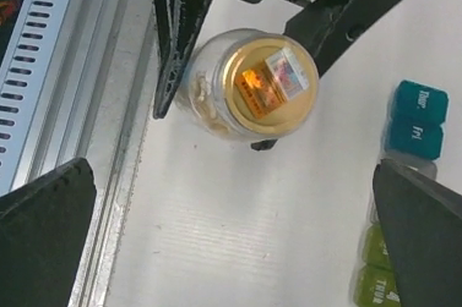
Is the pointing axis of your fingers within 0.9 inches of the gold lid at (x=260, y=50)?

Yes

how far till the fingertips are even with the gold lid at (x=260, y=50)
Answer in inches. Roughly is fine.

2 inches

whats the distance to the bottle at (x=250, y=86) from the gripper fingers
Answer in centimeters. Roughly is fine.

4 centimeters

